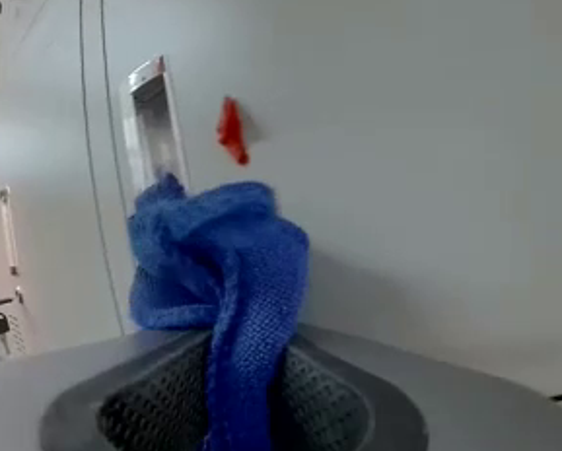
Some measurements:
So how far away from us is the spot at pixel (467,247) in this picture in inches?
3.3 inches or so.
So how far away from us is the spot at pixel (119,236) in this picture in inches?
6.4 inches or so.
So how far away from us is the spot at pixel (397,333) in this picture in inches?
3.8 inches or so.
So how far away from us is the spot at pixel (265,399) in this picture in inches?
3.6 inches or so.
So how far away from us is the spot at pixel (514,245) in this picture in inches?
3.0 inches or so.
